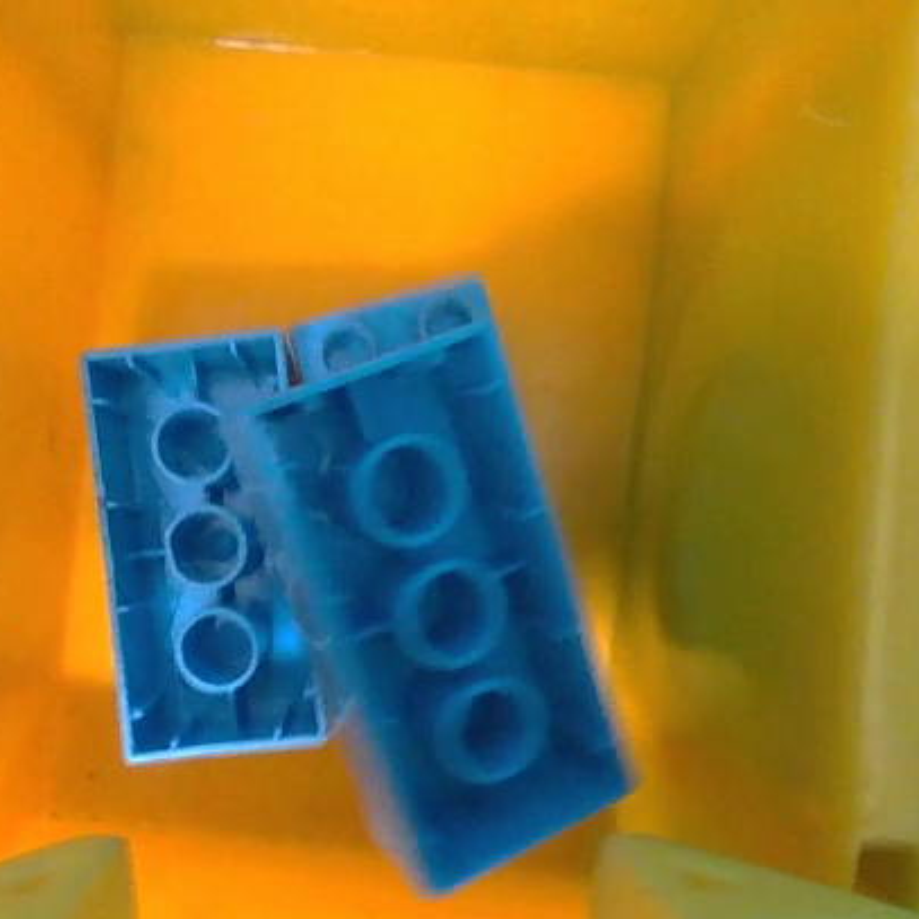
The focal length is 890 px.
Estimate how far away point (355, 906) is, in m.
0.138
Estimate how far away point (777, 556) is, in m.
0.098
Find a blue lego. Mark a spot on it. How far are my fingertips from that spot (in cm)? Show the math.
Where the fingertips would meet: pixel (362, 879), depth ~ 9.3 cm
Blue lego: pixel (213, 655), depth ~ 13.7 cm
Forward = object depth - fingertip depth = 13.7 - 9.3 = 4.4 cm
Right of the fingertips ~ -2.2 cm
Down from the fingertips ~ -1.8 cm
Distance = sqrt(forward**2 + right**2 + down**2) = sqrt(4.4**2 + (-2.2)**2 + (-1.8)**2) = 5.2 cm
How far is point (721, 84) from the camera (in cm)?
12.8
